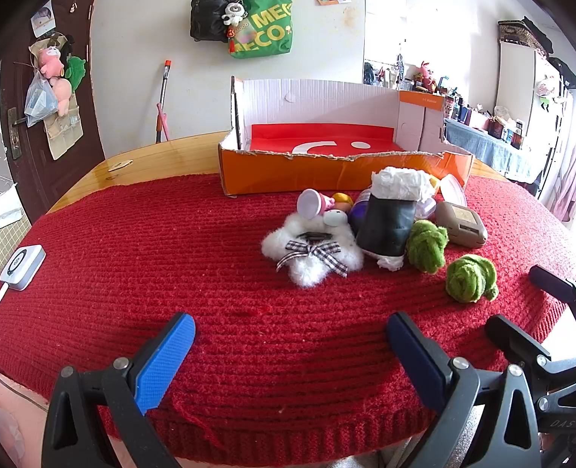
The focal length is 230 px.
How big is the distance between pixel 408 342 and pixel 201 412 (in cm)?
9.2

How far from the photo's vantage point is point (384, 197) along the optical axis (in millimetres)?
123

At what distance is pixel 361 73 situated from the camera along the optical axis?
43.68 inches

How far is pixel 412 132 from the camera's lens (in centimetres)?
31.4

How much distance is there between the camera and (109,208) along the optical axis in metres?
0.209

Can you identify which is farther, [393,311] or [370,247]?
[370,247]

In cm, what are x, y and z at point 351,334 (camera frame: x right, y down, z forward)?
(3.1, 4.8, 10.1)

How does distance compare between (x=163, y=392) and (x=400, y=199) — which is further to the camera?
(x=400, y=199)

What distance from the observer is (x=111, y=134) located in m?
1.110

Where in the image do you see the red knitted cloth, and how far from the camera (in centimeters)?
(139,259), 14.4 centimeters

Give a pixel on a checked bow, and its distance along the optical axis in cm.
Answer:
[314, 251], 12.8 cm

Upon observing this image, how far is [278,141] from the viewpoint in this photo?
350mm

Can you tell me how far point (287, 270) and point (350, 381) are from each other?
74 millimetres

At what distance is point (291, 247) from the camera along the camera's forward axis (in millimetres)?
133

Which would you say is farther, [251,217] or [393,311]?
[251,217]

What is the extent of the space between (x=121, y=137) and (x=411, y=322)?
1.712 m

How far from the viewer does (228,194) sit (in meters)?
0.207

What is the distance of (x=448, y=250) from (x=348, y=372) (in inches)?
4.95

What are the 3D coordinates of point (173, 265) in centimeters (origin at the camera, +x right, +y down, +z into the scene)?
(-7.6, 2.0, 13.9)
